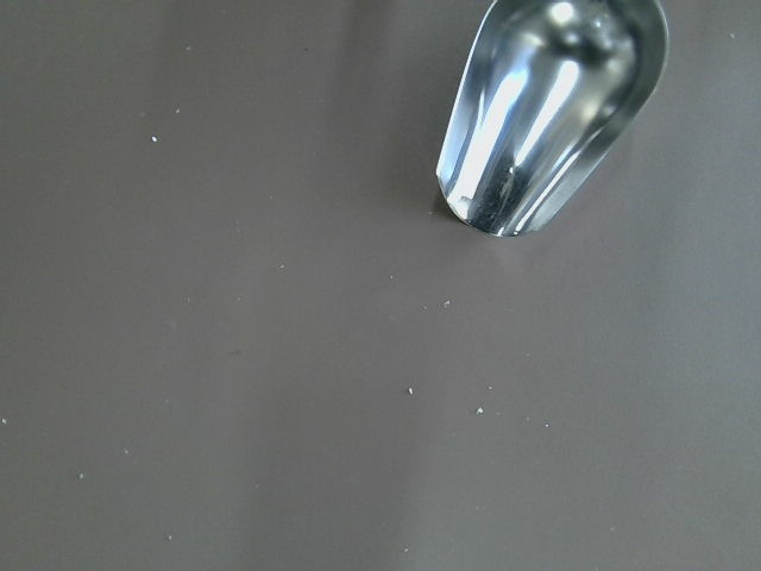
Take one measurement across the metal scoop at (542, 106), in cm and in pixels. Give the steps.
Actual size ≈ 9.0 cm
Edge pixels: (461, 81), (621, 132)
Size in the image = √((621 − 461)² + (132 − 81)²) = 168 px
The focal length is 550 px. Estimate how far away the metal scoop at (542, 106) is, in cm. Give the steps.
Depth = focal length × actual size / size in the image = 550 × 9.0 / 168 = 29.5 cm
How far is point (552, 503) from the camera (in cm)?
29.8
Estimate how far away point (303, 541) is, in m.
0.311
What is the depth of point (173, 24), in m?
0.357
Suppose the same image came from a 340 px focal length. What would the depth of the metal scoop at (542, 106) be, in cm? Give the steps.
Depth = focal length × actual size / size in the image = 340 × 9.0 / 168 = 18.2 cm
